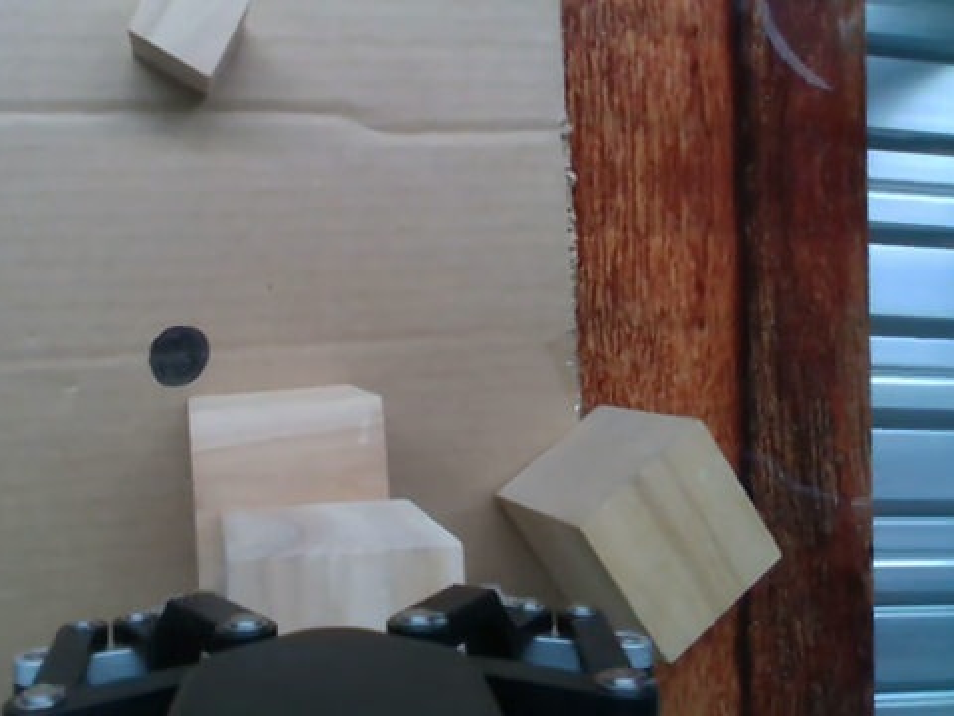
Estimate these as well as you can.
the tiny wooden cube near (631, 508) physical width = 0.079 meters
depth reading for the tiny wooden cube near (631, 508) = 0.298 meters
